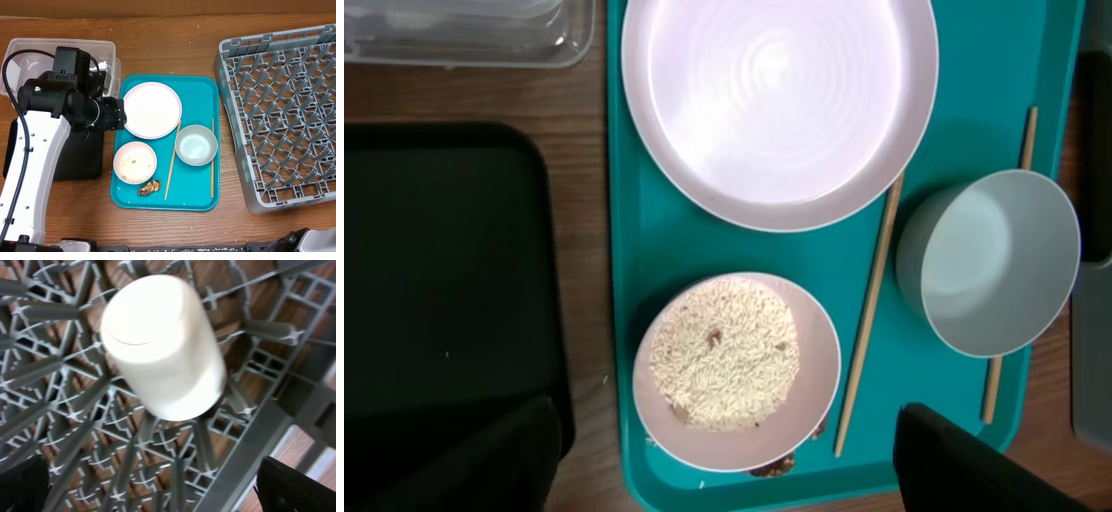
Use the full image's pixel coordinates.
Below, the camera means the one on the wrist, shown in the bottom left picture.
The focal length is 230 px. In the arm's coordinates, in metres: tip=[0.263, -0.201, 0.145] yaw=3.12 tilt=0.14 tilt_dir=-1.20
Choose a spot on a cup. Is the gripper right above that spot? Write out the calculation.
Cup: at (165, 348)
Where the gripper would land: (160, 378)
Error right in the picture ≈ 0.005 m
Error up in the picture ≈ 0.044 m
Picture right, in the arm's axes = (cos(yaw), sin(yaw)) = (cos(3.12), sin(3.12)) = (-1.000, 0.022)
Picture up, in the arm's axes = (-sin(yaw), cos(yaw)) = (-0.022, -1.000)
Move = error right × picture right + error up × picture up = 0.005 × (-1.000, 0.022) + 0.044 × (-0.022, -1.000) = (-0.006, -0.044) m
Target = tip + move = (0.263, -0.201) + (-0.006, -0.044) = (0.257, -0.245) m
Length of the move = √((-0.006)² + (-0.044)²) = 0.044 m
Lined up (within 0.02 m)? 0.044 ≥ 0.02, so no
